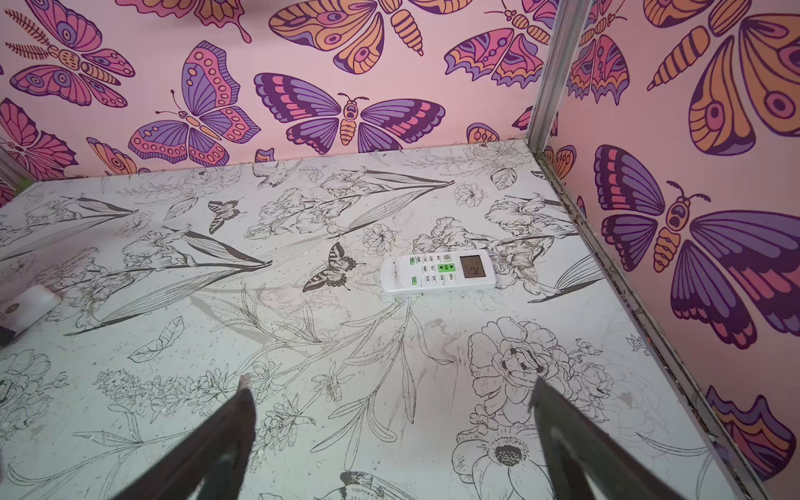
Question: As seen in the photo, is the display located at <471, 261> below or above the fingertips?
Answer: The display located at <471, 261> appears above the fingertips in the photo.

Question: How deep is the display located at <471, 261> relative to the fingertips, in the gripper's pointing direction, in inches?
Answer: 10.4 in.

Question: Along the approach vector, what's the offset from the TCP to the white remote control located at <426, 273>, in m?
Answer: 0.251 m more.

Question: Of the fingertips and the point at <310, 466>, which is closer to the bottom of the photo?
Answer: The point at <310, 466> is nearer the bottom of the photo than the fingertips.

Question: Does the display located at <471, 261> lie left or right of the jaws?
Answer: Confirmed: right.

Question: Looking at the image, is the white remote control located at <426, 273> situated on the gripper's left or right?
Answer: Should be right.

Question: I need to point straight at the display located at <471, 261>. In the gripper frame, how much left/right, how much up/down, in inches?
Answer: Move the gripper 4.2 in right and 4.0 in down.

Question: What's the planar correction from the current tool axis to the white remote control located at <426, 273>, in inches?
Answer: Go 1.9 in right and 4.4 in down.

